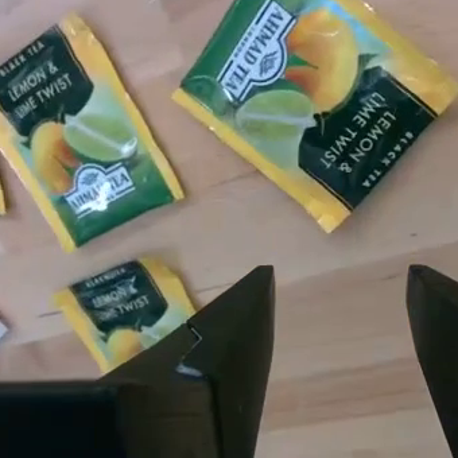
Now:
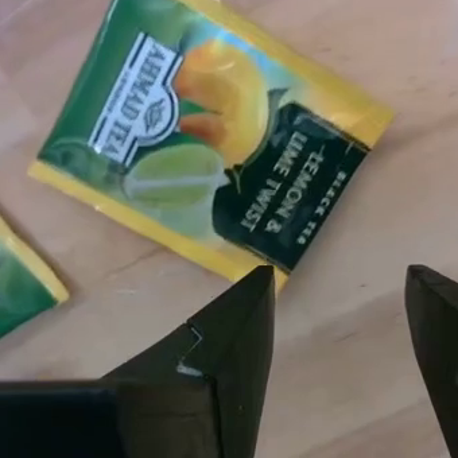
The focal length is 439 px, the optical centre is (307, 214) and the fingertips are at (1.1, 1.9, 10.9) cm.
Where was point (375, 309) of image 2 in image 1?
[419, 257]
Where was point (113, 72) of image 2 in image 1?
[243, 26]
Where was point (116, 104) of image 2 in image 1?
[241, 51]
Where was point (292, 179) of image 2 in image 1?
[367, 131]
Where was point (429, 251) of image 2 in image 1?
out of view
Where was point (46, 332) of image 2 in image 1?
[163, 221]
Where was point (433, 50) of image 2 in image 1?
out of view
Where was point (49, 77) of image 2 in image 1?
[198, 26]
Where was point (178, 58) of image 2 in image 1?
[293, 20]
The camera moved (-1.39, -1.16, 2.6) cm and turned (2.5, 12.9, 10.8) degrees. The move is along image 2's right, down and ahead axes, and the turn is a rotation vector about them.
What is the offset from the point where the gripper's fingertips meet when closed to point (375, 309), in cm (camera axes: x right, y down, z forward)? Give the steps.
In image 1: (419, 257)
Lens distortion: small
Without the rotation = (419, 257) rotated by (-2.5, -12.9, -10.8) degrees = (326, 263)
Parallax in x = 326 - 375 = -49 px
Pixels from centre = 326 - 307 = 19 px
Depth = (focal length * move right - pixels from centre * move ahead) / parallax = (439 * (-1.39) - 19 * 2.6) / (-49) = (-610.21 - 49.4) / (-49) = -659.61 / (-49) = 13.5 cm
Right of the camera = (x - centre x) * depth / focal length = (375 - 307) * 13.5 / 439 = 2.1 cm
Down from the camera = (y - centre y) * depth / focal length = (309 - 214) * 13.5 / 439 = 2.9 cm
Offset = (right, down, depth) - fingertips = (2.1, 2.9, 13.5) - (1.1, 1.9, 10.9) = (1.0, 1.0, 2.6) cm
If I closed now, would that point be between the fingertips? no
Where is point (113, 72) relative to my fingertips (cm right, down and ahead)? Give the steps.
In image 1: (243, 26)
Lens distortion: small
Without the rotation = (243, 26) rotated by (-2.5, -12.9, -10.8) degrees = (104, 62)
Parallax in y = 62 - 72 = -10 px
Pixels from centre = 62 - 214 = -152 px
Depth = (focal length * move down - pixels from centre * move ahead) / parallax = (439 * (-1.16) - (-152) * 2.6) / (-10) = (-509.24 - (-395.2)) / (-10) = -114.04 / (-10) = 11.4 cm
Right of the camera = (x - centre x) * depth / focal length = (113 - 307) * 11.4 / 439 = -5.0 cm
Down from the camera = (y - centre y) * depth / focal length = (72 - 214) * 11.4 / 439 = -3.7 cm
Offset = (right, down, depth) - fingertips = (-5.0, -3.7, 11.4) - (1.1, 1.9, 10.9) = (-6.1, -5.6, 0.5) cm
If I closed now, would that point be between the fingertips? no
